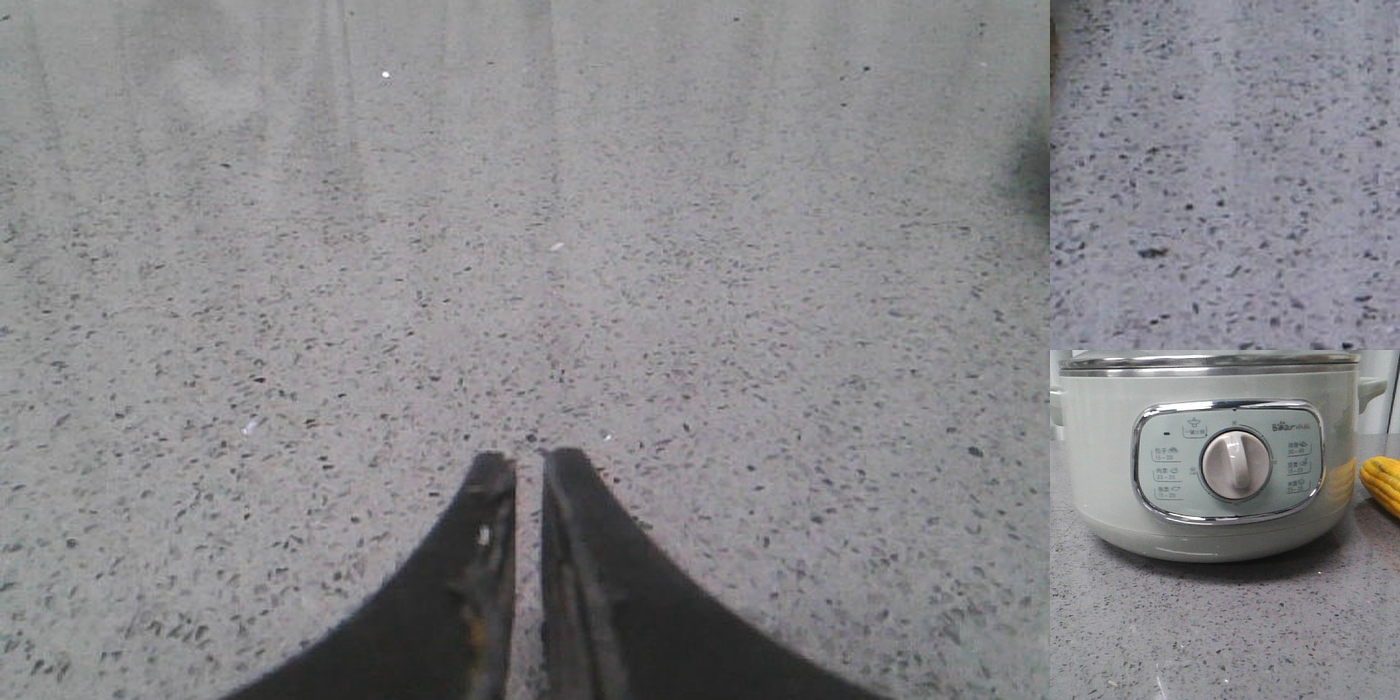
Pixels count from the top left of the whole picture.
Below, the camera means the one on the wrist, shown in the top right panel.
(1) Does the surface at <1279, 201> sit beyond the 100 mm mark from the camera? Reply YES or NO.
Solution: YES
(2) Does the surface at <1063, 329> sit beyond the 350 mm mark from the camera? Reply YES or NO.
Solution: NO
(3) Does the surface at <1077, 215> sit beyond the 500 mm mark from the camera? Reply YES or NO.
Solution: NO
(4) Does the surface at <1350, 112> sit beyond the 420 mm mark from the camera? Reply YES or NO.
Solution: NO
